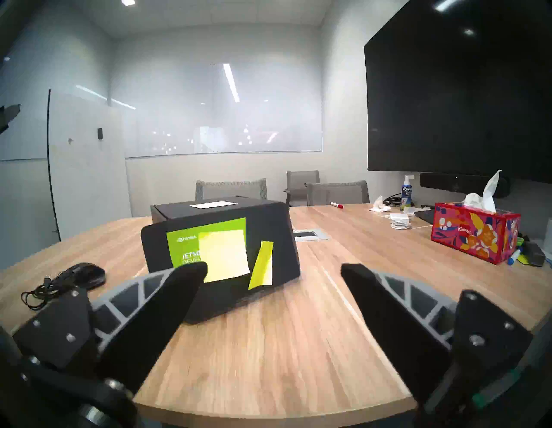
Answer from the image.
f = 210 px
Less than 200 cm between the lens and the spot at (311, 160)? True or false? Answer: false
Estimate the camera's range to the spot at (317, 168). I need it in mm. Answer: 2974 mm
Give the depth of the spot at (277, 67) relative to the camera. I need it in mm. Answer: 2717 mm
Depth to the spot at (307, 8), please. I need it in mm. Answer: 2257 mm
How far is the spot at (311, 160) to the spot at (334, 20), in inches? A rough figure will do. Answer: 69 in
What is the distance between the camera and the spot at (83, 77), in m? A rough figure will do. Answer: 1.98 m
